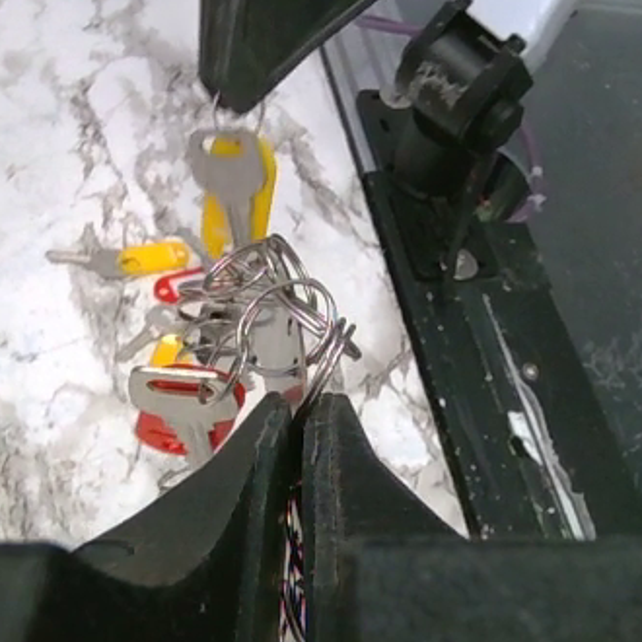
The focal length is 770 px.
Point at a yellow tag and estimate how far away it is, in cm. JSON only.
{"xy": [170, 255], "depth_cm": 51.7}
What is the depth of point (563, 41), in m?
0.800
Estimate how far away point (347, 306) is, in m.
0.536
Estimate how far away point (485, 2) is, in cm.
49.0
